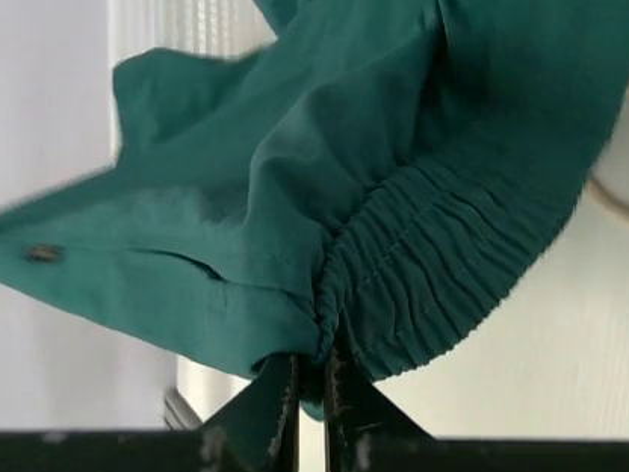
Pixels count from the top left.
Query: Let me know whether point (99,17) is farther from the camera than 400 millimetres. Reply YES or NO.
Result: YES
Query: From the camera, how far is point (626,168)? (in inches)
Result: Looks like 10.3 inches.
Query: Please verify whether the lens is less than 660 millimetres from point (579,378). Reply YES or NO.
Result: YES
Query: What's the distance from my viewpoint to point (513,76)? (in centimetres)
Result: Roughly 25.3 centimetres from the viewpoint.
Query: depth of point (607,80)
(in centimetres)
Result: Looks like 24.0 centimetres.
